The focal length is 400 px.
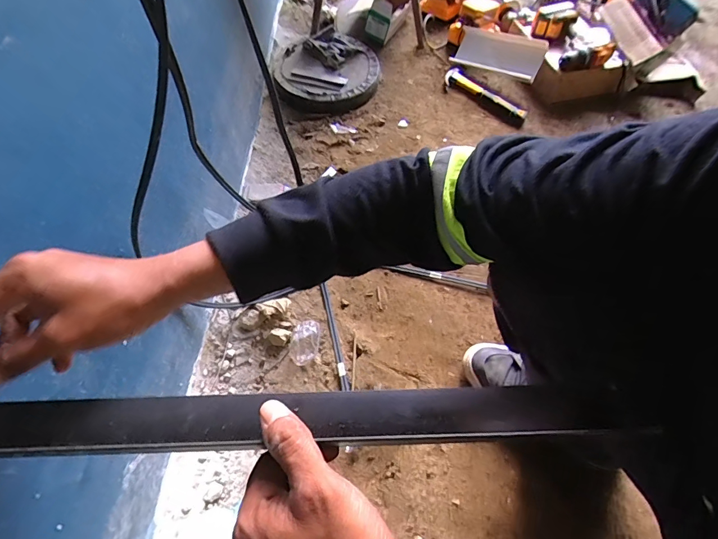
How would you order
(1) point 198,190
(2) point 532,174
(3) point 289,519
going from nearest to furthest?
1. (3) point 289,519
2. (2) point 532,174
3. (1) point 198,190

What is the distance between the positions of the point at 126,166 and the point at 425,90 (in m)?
0.846

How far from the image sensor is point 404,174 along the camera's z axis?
342 mm

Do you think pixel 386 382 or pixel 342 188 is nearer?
pixel 342 188

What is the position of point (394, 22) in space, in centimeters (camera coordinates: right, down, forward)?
(10.0, -68.4, 109.4)

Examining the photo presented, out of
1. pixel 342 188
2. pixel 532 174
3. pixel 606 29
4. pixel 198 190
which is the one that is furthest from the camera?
pixel 606 29

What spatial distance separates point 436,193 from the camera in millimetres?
331

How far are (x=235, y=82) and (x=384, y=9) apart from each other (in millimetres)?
543

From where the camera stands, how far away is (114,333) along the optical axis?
0.271 meters

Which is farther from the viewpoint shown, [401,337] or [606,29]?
[606,29]

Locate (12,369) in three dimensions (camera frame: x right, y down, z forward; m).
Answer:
(-0.225, 0.065, 0.257)

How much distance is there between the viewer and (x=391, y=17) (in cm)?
114.5

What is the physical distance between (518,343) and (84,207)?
47.4cm

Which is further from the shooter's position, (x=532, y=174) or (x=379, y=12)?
(x=379, y=12)

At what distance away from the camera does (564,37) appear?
1077 millimetres

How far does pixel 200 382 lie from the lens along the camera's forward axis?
2.342 feet

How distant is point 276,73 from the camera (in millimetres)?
1083

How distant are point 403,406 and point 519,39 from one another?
1086 mm

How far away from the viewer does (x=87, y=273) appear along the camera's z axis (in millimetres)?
267

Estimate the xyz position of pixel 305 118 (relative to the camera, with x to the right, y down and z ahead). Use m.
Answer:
(-0.147, -0.408, 1.073)

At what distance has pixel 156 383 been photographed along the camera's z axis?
1.896 feet

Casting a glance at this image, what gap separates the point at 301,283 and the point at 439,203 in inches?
5.50

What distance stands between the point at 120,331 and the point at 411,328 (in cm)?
55.6
